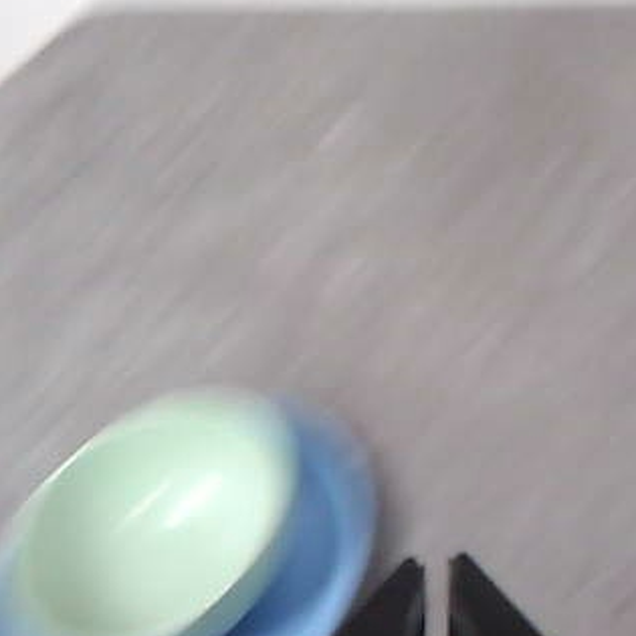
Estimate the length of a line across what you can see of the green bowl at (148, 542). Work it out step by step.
Actual size ≈ 13.7 cm
Edges: (11, 554), (287, 505)
Size in pixels = √((287 − 11)² + (554 − 505)²) = 280 px
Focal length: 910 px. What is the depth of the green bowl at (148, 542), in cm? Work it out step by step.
Distance from the camera = focal length × actual size / size in pixels = 910 × 13.7 / 280 = 44.5 cm
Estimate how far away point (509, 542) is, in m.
0.44
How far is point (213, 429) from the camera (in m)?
0.47
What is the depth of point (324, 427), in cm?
52.2
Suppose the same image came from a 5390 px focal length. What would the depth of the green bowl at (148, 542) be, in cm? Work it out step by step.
Distance from the camera = focal length × actual size / size in pixels = 5390 × 13.7 / 280 = 263.7 cm
